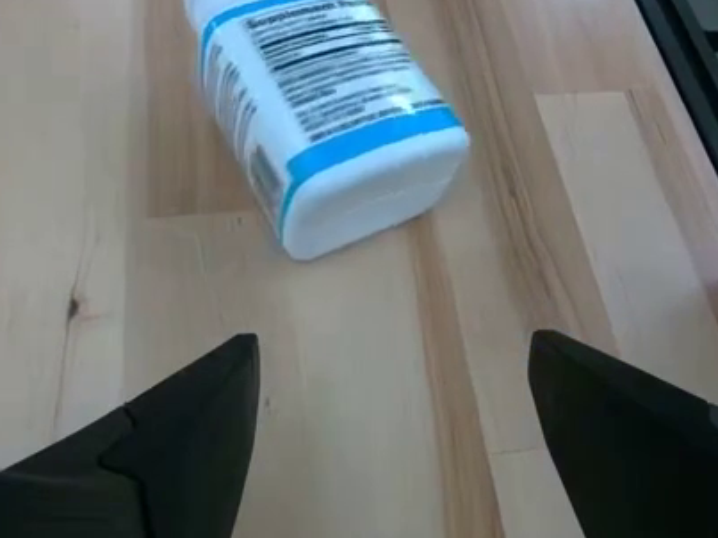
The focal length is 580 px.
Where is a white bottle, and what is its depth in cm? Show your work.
Location: (323, 86)
Endpoints: (220, 127), (396, 34)
Size in pixels = √((396 − 220)² + (127 − 34)²) = 199 px
Physical size ≈ 5.0 cm
Distance from the camera = focal length × physical size / size in pixels = 580 × 5.0 / 199 = 14.6 cm
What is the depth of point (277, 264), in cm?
15.7
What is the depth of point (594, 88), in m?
0.195
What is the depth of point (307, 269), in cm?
15.7
